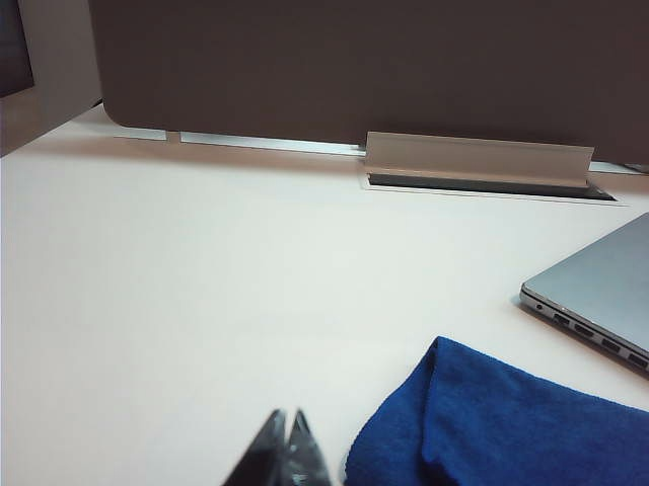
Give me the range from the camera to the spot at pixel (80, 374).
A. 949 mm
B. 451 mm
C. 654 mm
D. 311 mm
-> D.
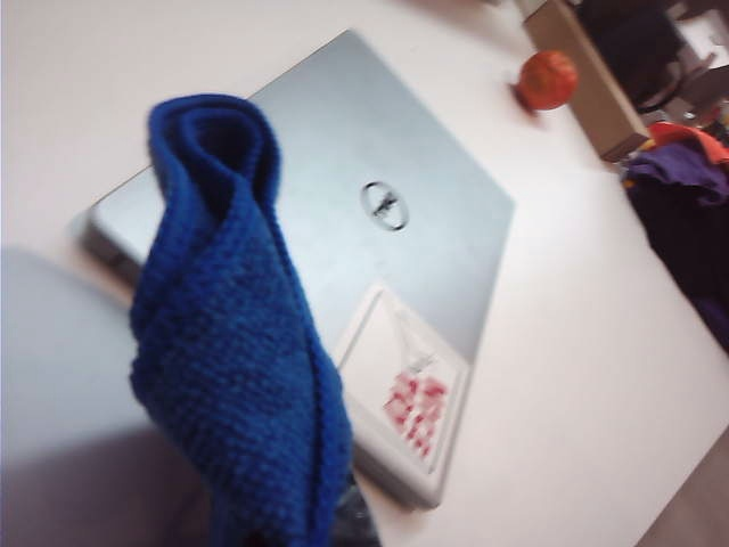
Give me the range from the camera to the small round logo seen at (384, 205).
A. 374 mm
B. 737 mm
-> A.
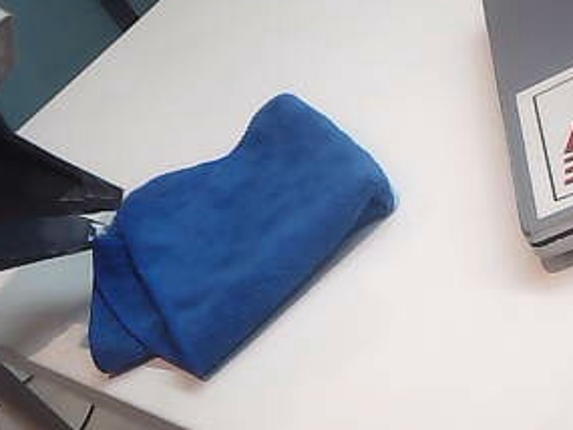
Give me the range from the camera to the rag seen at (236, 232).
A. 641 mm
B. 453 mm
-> B.
